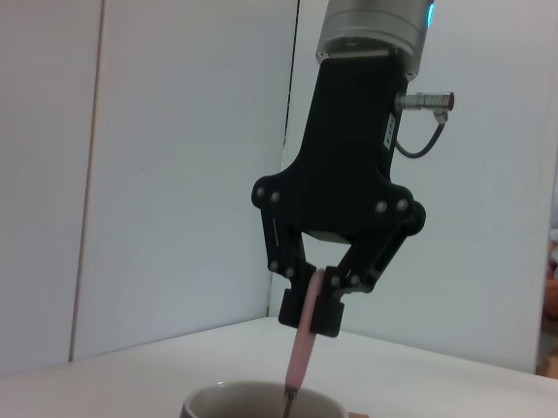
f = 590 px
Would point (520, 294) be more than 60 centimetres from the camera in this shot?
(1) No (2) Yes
(2)
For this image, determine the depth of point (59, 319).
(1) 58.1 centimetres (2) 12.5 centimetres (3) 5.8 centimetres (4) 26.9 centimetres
(1)
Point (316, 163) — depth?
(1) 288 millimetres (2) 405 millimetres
(1)
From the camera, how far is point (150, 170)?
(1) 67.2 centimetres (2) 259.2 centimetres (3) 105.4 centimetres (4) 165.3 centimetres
(1)
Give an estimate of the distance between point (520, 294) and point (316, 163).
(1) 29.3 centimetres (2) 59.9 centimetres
(2)
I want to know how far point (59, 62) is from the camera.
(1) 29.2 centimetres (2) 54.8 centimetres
(2)
